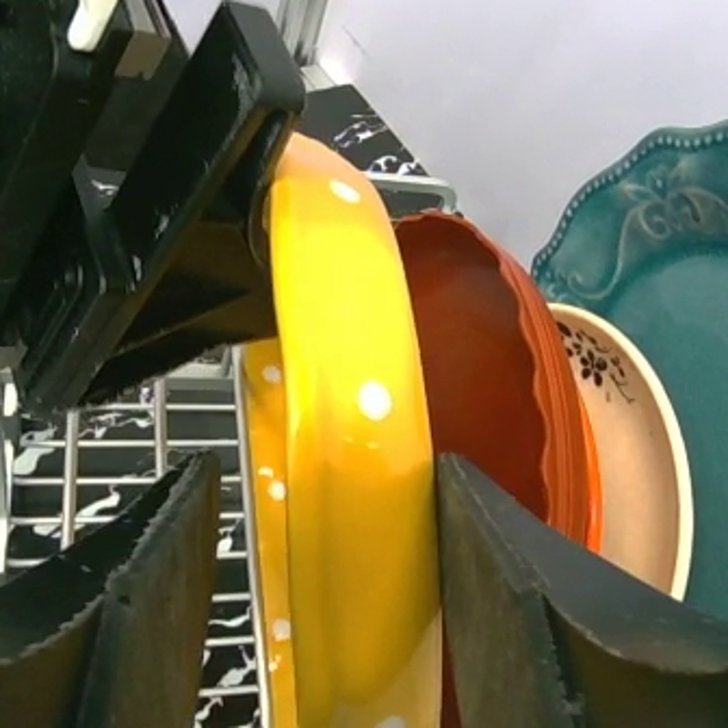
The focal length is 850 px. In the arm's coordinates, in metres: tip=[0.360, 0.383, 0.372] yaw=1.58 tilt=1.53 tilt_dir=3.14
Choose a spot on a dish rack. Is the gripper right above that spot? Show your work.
Dish rack: at (44, 482)
Where the gripper would land: (323, 473)
Error right in the picture ≈ -0.084 m
Error up in the picture ≈ 0.177 m
Picture right, in the arm's axes = (cos(yaw), sin(yaw)) = (cos(1.58), sin(1.58)) = (-0.009, 1.000)
Picture up, in the arm's axes = (-sin(yaw), cos(yaw)) = (-1.000, -0.009)
Move = error right × picture right + error up × picture up = -0.084 × (-0.009, 1.000) + 0.177 × (-1.000, -0.009) = (-0.176, -0.086) m
Goal = tip + move = (0.360, 0.383) + (-0.176, -0.086) = (0.184, 0.297) m
Distance to move = √((-0.176)² + (-0.086)²) = 0.196 m
Lined up (within 0.02 m)? 0.196 ≥ 0.02, so no
